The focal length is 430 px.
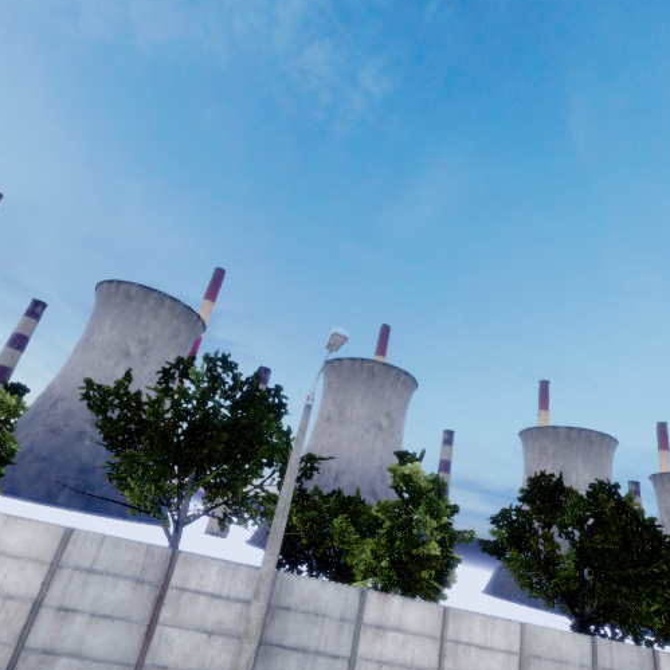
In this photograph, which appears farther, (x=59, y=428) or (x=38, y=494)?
(x=59, y=428)

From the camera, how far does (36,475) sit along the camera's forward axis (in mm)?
68757

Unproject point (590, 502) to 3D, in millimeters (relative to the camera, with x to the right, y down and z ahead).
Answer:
(12693, 8519, 20782)

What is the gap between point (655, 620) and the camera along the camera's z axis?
53.6 feet

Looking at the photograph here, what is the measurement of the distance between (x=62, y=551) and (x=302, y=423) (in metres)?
7.24

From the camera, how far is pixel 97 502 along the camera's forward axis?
70370 millimetres

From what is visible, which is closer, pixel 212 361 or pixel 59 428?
pixel 212 361

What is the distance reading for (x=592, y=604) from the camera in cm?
1931

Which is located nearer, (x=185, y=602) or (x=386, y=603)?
(x=185, y=602)

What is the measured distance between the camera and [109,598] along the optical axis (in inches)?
441

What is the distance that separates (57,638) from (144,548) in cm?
272

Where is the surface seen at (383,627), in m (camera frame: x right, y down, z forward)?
(1.49, 9.12, 12.72)

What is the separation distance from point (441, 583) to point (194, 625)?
8.70m

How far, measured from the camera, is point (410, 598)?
1333cm

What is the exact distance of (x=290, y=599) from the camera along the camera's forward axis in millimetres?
12339

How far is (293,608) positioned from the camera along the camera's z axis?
40.2 ft

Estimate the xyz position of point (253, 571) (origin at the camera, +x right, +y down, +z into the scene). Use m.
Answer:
(-2.41, 7.07, 12.32)

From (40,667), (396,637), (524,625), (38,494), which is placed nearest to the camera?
(40,667)

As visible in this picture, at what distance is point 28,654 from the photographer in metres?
10.3

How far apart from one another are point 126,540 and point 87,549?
967 mm

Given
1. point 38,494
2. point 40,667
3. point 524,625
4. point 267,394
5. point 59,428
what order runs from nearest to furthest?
point 40,667 < point 524,625 < point 267,394 < point 38,494 < point 59,428

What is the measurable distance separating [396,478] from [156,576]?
9980mm

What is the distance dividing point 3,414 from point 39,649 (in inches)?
378
